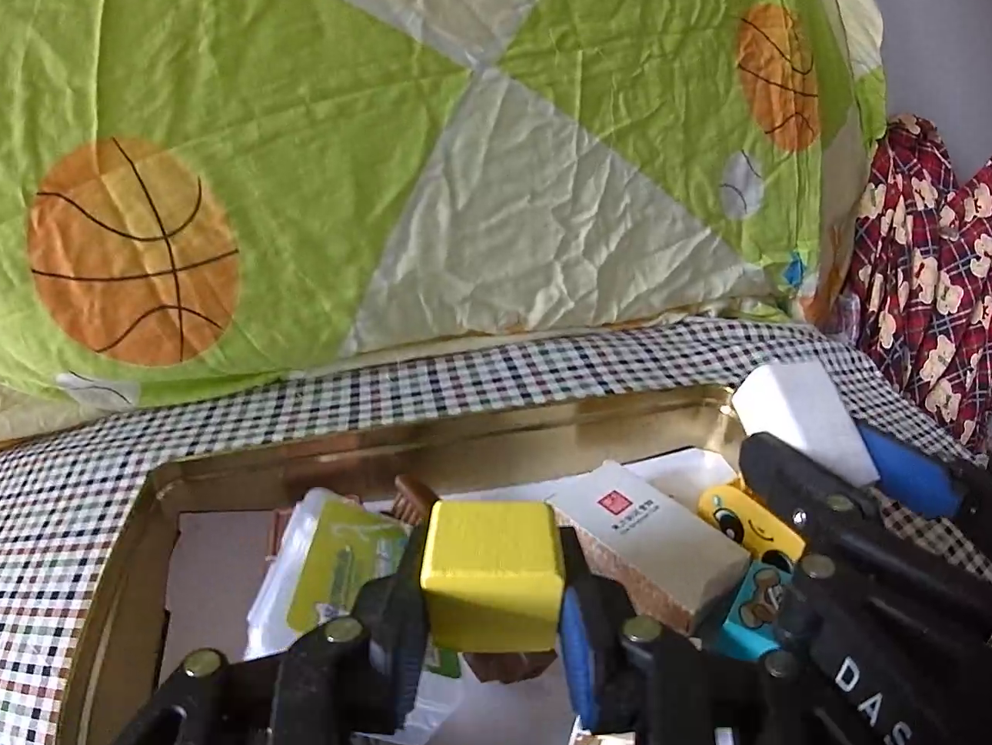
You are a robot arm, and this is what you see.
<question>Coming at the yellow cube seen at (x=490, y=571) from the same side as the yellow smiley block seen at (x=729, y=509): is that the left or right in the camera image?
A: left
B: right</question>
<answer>B</answer>
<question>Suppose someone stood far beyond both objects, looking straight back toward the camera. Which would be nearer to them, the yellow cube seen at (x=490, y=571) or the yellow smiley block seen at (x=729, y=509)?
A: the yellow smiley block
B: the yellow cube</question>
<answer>A</answer>
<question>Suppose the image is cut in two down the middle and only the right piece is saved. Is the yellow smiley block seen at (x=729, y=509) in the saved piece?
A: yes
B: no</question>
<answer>A</answer>
